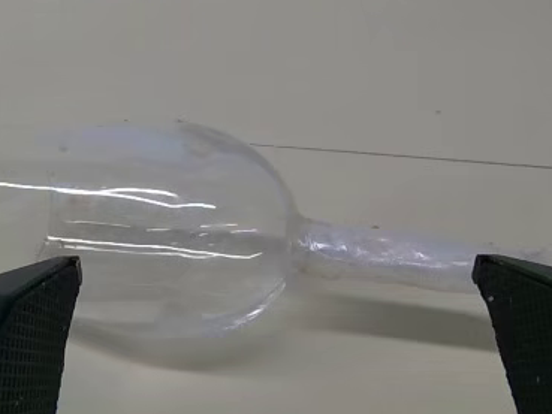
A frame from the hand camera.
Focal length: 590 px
distance point (320, 337) to point (471, 160) (inches) = 5.1
point (415, 150) vs point (310, 343) depth delta (inches) = 3.8
point (320, 337) vs point (35, 319) nearer = point (35, 319)
closer: point (195, 381) or point (471, 160) = point (195, 381)
